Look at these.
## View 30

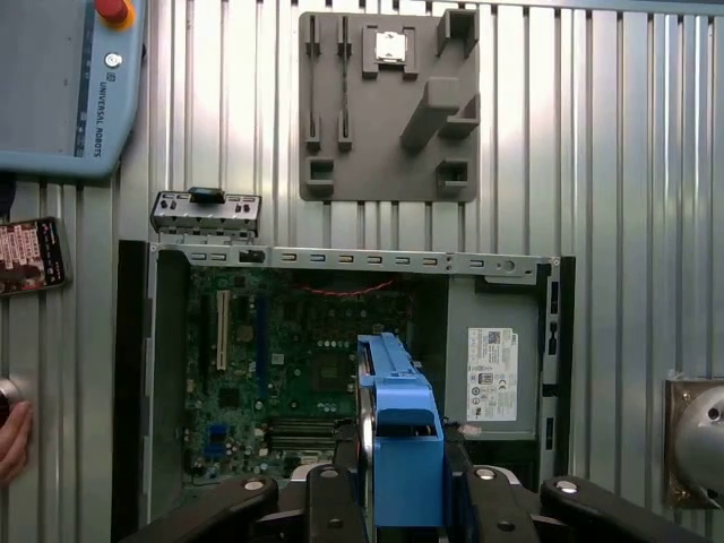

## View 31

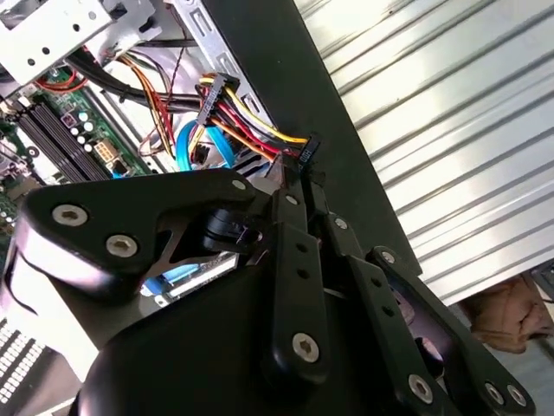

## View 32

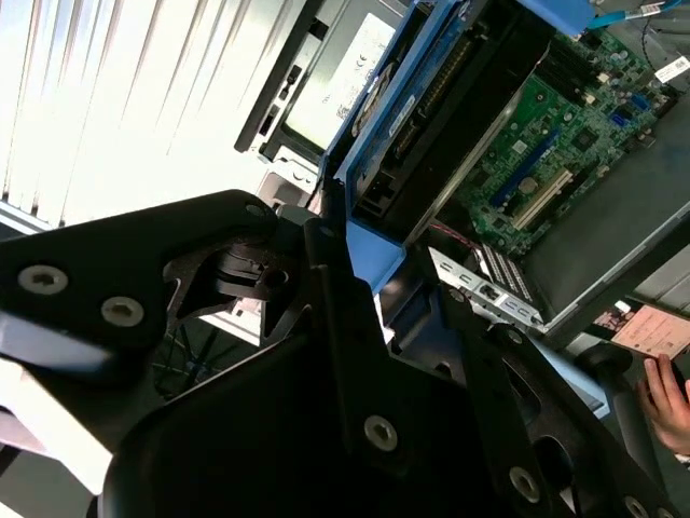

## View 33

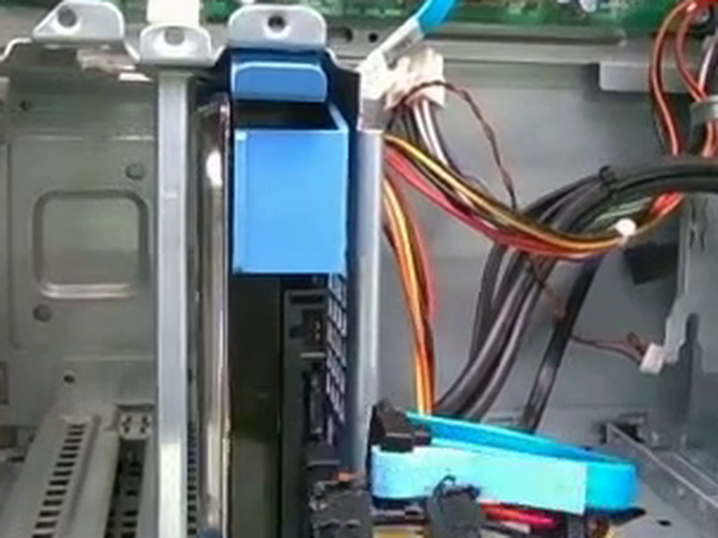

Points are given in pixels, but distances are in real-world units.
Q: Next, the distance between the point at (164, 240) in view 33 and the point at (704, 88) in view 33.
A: 0.220 metres
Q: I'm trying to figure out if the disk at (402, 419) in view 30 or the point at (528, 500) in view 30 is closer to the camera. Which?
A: the point at (528, 500) in view 30
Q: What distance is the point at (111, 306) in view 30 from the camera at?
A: 0.502 metres
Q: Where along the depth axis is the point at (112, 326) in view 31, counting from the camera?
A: 0.066 metres
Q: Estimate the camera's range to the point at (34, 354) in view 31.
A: 0.412 metres
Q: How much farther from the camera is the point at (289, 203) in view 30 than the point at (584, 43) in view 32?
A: 0.101 metres
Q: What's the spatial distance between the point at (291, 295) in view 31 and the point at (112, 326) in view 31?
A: 0.036 metres
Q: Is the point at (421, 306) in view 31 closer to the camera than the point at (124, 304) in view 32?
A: no
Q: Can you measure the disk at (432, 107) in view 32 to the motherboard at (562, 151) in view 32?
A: 0.412 metres
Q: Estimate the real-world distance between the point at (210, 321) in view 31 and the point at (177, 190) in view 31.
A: 0.040 metres
